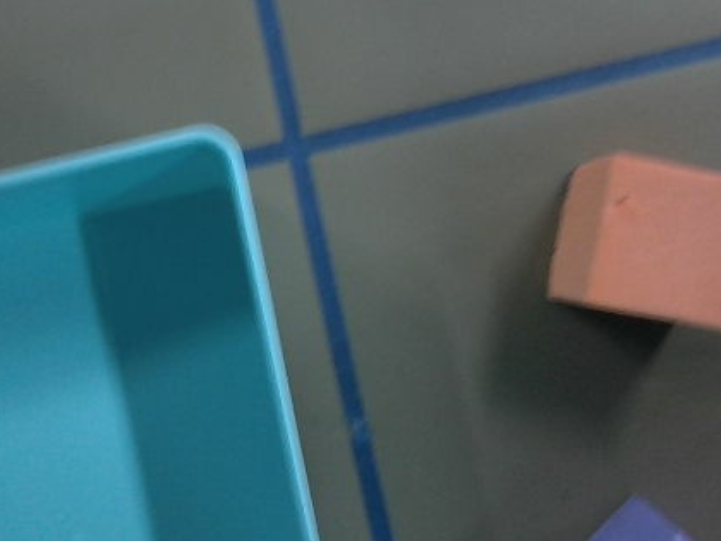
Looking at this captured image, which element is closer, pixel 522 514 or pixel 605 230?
pixel 605 230

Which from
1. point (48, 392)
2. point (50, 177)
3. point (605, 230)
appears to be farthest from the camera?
point (48, 392)

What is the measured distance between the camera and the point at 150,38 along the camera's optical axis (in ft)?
1.284

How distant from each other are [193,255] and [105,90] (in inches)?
3.74

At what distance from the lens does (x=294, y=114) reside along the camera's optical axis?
397 mm

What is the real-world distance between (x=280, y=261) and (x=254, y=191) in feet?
0.123

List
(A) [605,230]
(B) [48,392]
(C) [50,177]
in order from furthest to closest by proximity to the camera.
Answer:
(B) [48,392], (A) [605,230], (C) [50,177]

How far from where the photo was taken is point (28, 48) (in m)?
0.387

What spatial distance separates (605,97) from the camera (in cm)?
40.8

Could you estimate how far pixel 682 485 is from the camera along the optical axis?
0.408m

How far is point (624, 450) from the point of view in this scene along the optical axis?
40.6cm

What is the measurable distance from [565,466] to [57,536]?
0.815 feet

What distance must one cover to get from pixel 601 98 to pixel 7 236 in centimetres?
30.4

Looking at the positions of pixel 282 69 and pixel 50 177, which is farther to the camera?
pixel 282 69

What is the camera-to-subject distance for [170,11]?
0.392 m

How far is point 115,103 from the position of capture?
1.282 feet

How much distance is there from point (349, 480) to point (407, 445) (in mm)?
33

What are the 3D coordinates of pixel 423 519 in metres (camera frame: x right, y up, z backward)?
(0.030, -0.121, -0.400)

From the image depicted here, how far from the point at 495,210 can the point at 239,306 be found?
0.444 ft

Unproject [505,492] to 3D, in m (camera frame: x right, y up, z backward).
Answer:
(0.070, -0.107, -0.402)

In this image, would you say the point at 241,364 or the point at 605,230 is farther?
the point at 241,364

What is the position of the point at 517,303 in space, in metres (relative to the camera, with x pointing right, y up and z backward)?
(0.077, -0.016, -0.402)

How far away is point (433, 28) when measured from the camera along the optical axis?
1.320ft
